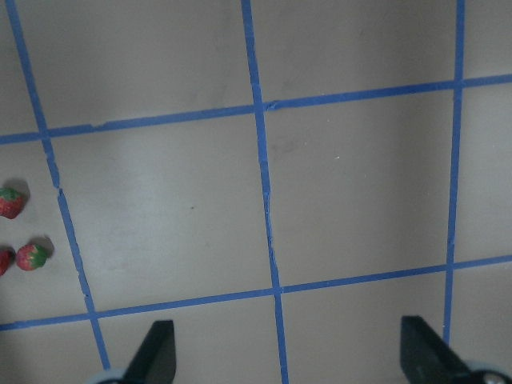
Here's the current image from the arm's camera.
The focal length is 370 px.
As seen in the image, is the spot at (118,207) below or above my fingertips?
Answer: above
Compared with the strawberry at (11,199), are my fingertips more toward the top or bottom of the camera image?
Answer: bottom
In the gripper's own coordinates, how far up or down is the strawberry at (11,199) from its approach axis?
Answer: up 0.025 meters
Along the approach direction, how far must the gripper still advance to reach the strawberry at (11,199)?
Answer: about 0.252 meters
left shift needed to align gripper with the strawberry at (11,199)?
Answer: yes
